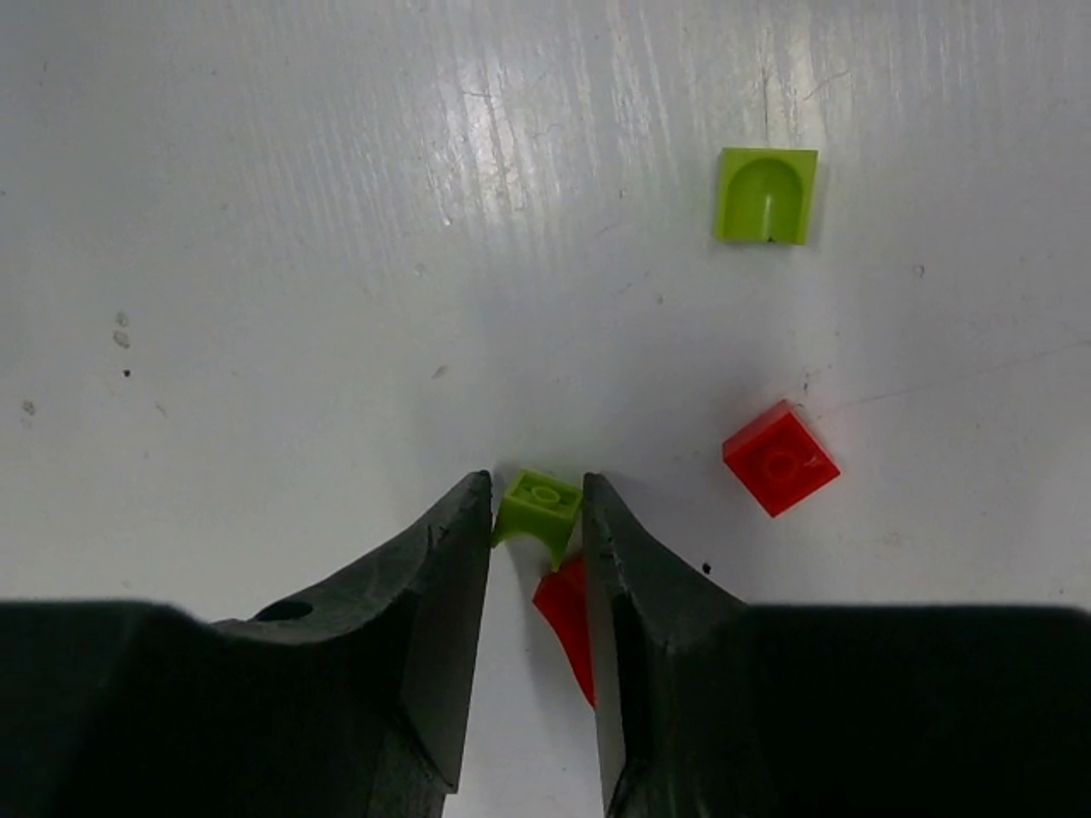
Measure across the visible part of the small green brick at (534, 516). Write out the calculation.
True size ≈ 1.6 cm
Edges: (500, 505), (572, 529)
Size in the image = √((572 − 500)² + (529 − 505)²) = 76 px
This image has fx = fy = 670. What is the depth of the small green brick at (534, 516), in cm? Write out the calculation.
Depth = focal length × true size ÷ size in the image = 670 × 1.6 ÷ 76 = 14.1 cm
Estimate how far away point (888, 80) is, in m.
0.116
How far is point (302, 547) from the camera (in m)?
0.171
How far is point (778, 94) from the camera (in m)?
0.120
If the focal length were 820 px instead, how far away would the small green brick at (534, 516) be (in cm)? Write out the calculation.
Depth = focal length × true size ÷ size in the image = 820 × 1.6 ÷ 76 = 17.3 cm
